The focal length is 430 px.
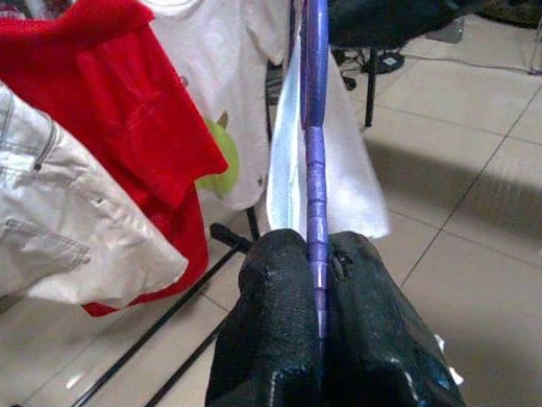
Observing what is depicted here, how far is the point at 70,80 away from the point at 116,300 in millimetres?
346

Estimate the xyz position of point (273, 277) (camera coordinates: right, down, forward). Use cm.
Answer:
(0.0, 1.2, 7.0)

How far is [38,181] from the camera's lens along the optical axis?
0.505 m

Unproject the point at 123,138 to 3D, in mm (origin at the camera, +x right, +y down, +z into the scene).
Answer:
(-218, -96, 631)

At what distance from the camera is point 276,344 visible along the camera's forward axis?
0.059m

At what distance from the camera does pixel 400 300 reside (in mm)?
71

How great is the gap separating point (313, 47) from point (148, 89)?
1.827 feet

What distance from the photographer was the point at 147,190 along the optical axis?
2.260ft

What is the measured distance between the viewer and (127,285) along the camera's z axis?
26.79 inches

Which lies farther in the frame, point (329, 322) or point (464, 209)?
point (464, 209)

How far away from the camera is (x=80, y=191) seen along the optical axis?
21.49 inches

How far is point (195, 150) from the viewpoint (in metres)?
0.681

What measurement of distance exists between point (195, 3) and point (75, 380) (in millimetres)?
893

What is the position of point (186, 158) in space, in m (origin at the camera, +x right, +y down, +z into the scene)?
(-0.136, -0.072, 0.685)

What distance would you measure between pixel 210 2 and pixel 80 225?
455mm

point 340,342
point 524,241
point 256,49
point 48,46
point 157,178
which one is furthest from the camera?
point 524,241

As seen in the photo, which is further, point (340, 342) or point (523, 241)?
point (523, 241)

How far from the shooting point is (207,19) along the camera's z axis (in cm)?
77.8

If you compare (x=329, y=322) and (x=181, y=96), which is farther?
(x=181, y=96)

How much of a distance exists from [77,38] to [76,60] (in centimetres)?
3.0

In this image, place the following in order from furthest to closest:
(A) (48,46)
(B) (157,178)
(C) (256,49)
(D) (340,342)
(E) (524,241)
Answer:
(E) (524,241) > (C) (256,49) > (B) (157,178) > (A) (48,46) > (D) (340,342)

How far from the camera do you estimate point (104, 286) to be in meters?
0.652

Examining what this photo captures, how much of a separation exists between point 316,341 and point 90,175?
0.529 m
